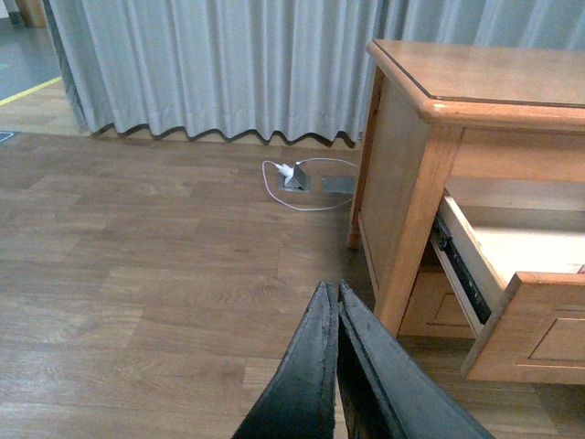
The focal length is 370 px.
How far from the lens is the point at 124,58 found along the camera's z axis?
54.42 inches

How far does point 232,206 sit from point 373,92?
597 mm

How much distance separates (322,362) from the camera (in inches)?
2.74

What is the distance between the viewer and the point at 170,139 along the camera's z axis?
156.2cm

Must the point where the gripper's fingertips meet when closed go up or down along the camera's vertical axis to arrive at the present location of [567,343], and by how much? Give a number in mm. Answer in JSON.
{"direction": "down", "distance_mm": 91}

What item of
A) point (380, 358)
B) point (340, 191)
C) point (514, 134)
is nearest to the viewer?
point (380, 358)

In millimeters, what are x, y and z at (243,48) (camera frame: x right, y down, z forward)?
(-181, -658, 1358)

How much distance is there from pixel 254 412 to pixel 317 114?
1.53 metres

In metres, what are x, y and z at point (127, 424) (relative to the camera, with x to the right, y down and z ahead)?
(-0.269, 0.327, 0.591)

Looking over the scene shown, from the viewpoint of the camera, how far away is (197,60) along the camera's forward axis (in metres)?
1.38

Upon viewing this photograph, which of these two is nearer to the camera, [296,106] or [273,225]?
[273,225]

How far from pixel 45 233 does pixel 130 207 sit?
0.765 feet

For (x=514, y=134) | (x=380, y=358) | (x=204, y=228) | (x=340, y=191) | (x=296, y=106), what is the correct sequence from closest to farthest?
1. (x=380, y=358)
2. (x=514, y=134)
3. (x=204, y=228)
4. (x=340, y=191)
5. (x=296, y=106)

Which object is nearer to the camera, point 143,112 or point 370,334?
point 370,334

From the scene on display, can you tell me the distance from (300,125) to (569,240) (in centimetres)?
115.5

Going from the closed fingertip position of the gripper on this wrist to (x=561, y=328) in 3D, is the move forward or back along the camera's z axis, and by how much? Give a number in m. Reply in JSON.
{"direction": "forward", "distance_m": 0.220}

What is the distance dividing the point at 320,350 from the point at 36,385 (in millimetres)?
778

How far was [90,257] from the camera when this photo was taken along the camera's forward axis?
0.93m

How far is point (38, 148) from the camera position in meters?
1.43

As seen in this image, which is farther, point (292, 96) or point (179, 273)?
point (292, 96)

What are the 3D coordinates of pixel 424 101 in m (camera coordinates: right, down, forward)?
(0.139, -0.130, 0.381)

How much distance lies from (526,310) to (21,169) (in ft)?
5.04

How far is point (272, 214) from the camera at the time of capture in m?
1.12

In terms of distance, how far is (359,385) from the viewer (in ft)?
0.22

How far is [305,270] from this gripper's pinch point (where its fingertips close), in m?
0.83

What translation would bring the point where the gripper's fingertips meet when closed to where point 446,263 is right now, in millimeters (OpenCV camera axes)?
(181, 30, 349)

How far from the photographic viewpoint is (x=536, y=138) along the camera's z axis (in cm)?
40.1
